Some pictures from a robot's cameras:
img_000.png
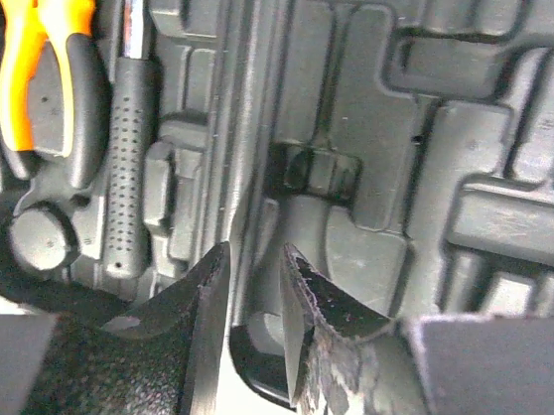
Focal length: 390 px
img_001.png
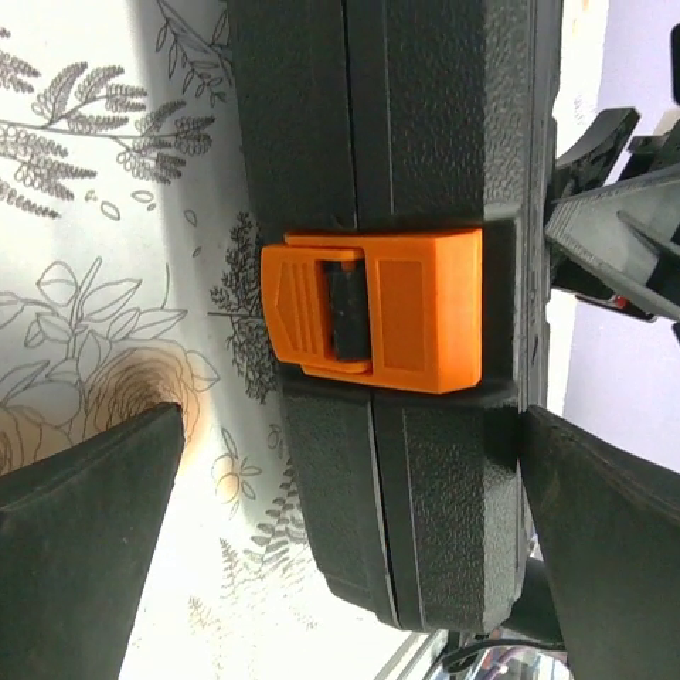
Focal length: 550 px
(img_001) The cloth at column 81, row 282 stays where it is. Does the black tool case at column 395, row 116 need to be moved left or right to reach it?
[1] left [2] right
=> 1
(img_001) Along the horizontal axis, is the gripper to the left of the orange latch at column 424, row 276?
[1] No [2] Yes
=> 2
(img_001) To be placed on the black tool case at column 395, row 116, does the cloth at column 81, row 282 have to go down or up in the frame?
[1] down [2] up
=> 2
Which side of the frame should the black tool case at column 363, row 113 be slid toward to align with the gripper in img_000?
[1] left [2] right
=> 1
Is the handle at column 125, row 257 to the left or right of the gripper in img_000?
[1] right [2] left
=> 2
